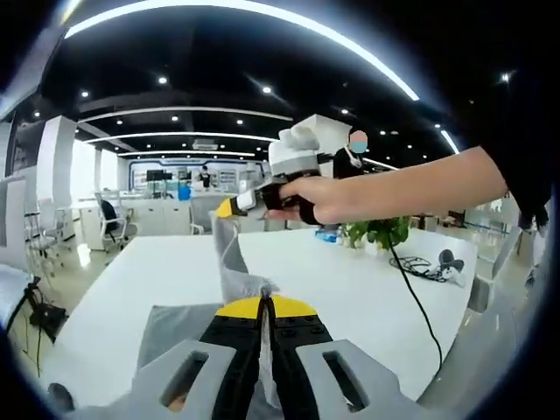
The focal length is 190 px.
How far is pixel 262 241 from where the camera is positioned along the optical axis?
3.374 feet

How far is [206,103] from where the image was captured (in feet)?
10.53

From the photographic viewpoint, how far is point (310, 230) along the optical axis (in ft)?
4.40

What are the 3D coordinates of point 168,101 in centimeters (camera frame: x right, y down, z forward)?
(-216.8, -228.8, 285.1)

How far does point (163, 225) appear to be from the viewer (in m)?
2.36

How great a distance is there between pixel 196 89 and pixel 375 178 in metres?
3.69

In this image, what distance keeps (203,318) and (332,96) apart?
377.0 cm

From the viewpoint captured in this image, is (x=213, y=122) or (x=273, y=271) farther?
(x=213, y=122)

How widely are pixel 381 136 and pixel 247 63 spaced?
377.8 cm

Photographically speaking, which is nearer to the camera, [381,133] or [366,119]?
[366,119]

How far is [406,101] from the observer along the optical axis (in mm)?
2378

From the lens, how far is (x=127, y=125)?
345.5 centimetres

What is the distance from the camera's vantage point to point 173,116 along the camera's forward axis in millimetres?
3676

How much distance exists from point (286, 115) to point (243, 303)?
440.6cm

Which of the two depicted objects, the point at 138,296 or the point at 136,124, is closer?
the point at 138,296

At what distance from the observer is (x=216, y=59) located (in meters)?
1.97

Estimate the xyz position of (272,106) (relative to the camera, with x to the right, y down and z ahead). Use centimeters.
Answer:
(-2.9, -225.6, 345.9)
